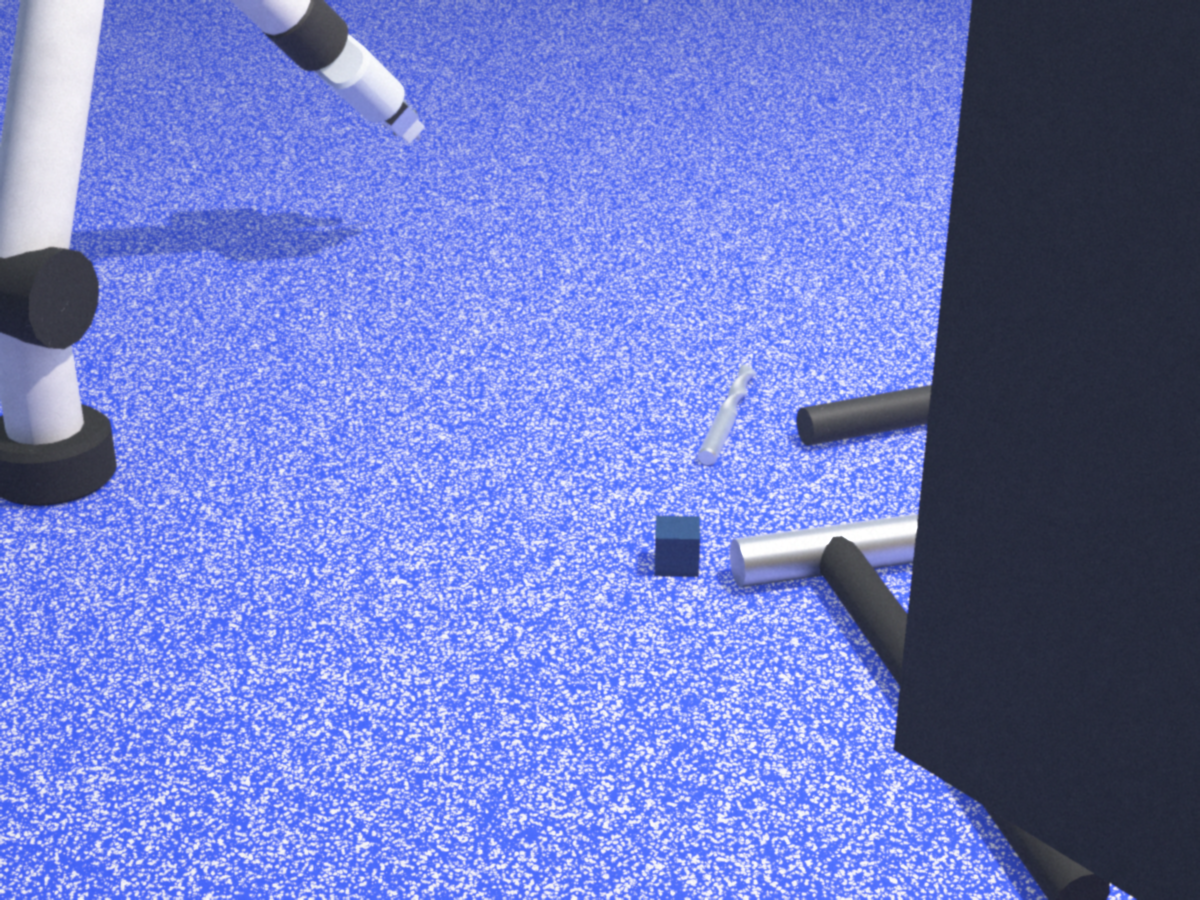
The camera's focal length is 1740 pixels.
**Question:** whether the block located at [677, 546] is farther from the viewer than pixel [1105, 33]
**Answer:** Yep.

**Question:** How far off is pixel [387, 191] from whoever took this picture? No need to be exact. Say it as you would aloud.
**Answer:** Fifty-nine inches.

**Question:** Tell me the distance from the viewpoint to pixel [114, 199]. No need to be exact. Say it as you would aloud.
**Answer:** Fifty-eight inches.

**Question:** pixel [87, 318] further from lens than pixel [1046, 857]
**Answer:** Yep.

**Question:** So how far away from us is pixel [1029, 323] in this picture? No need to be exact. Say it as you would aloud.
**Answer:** Twenty-two inches.

